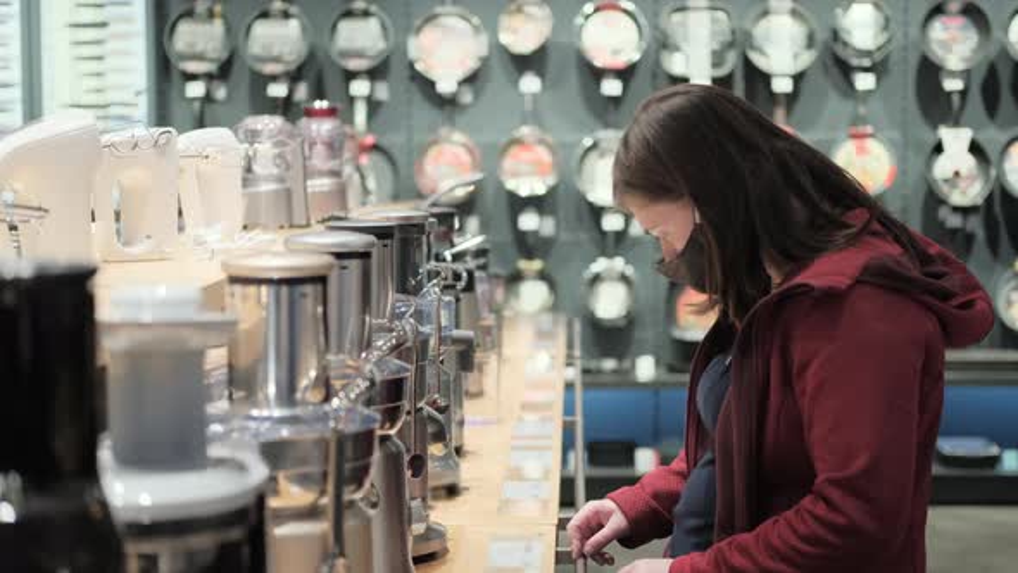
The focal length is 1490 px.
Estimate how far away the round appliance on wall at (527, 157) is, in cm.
648.0
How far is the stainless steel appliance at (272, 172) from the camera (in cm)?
421.1
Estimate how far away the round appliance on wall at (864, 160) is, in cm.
645.7
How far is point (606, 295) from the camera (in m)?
6.523
